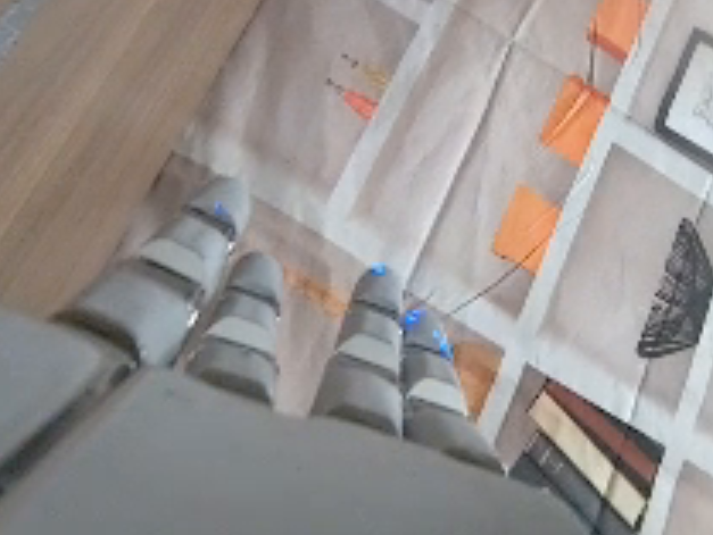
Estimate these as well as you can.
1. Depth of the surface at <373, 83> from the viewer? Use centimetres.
56.7 cm
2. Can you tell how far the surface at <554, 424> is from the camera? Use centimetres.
53.5 cm
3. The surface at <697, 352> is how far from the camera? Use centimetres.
55.5 cm
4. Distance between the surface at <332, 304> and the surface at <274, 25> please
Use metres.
0.197 m
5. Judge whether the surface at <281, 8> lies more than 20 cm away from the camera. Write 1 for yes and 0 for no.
1
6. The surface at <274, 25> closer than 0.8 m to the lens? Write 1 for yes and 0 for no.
1
